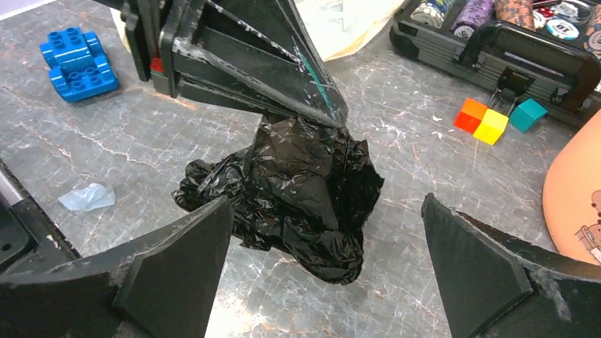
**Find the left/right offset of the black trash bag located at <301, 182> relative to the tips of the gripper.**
left 1.3cm

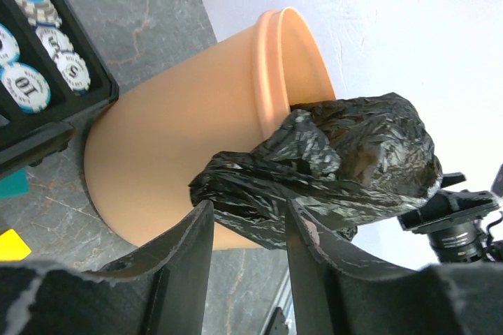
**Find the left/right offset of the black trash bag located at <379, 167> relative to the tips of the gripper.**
right 10.2cm

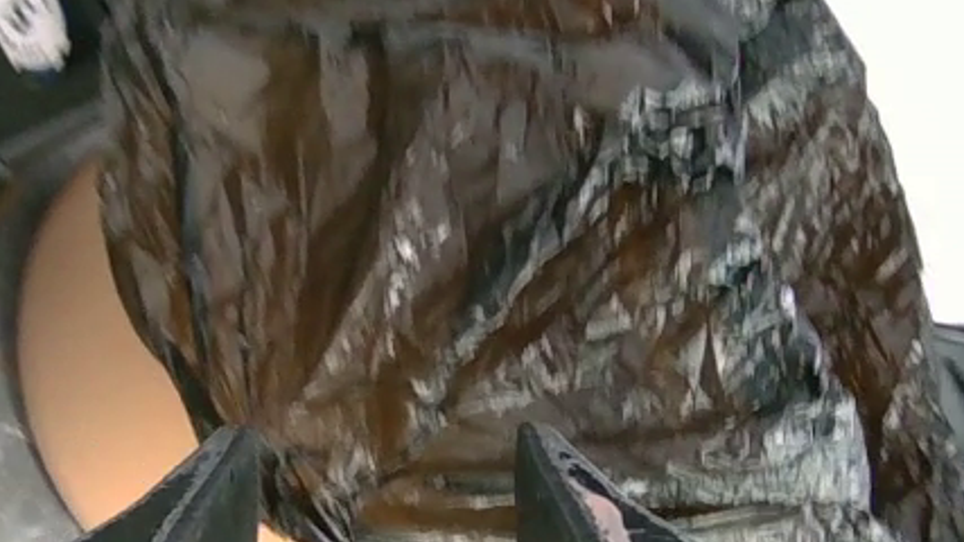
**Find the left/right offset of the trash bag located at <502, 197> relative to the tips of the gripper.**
right 2.3cm

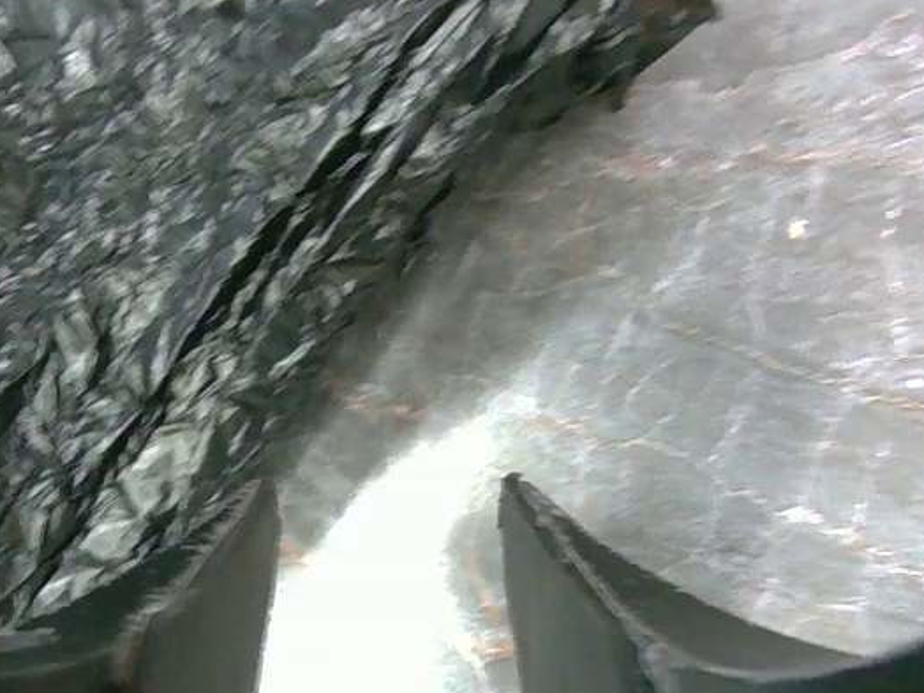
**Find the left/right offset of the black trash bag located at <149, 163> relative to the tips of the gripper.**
left 6.3cm

